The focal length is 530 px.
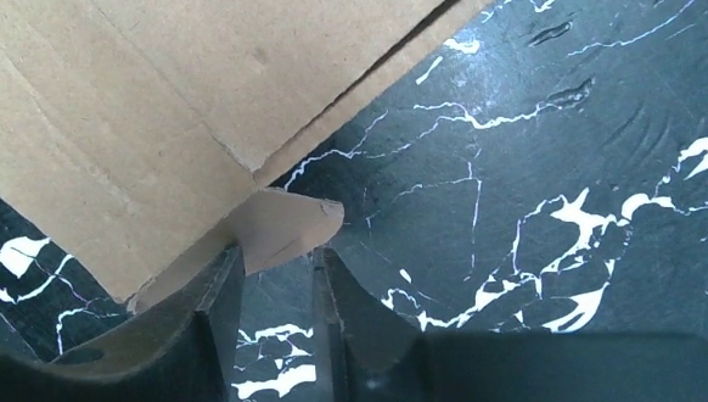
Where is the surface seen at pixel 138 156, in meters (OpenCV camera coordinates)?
(-0.051, -0.010, 0.120)

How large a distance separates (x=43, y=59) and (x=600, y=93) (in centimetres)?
16.6

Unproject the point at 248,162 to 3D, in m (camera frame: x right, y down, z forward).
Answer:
(-0.025, -0.009, 0.121)

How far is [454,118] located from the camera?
18.2cm

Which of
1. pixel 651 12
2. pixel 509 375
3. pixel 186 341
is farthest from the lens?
pixel 651 12

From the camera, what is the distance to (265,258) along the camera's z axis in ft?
0.518

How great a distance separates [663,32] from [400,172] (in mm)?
93

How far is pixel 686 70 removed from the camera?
18.0 cm

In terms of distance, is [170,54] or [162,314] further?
[170,54]

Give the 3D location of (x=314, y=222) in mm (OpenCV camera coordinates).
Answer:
(-12, 6, 158)

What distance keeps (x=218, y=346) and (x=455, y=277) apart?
10.5 cm

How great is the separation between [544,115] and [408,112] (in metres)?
0.045

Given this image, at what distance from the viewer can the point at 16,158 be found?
119mm

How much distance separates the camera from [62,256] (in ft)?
0.635

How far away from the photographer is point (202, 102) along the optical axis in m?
0.117

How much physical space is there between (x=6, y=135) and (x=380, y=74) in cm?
8.9

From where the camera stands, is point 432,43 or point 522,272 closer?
point 432,43

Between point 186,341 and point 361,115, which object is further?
point 361,115

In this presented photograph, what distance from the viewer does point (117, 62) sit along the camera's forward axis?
11.3 cm

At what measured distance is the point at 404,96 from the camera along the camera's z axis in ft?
0.589

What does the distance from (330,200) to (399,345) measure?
0.374ft

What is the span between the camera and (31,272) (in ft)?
0.642

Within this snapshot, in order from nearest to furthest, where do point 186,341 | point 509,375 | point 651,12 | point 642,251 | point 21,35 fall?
point 509,375 < point 186,341 < point 21,35 < point 651,12 < point 642,251
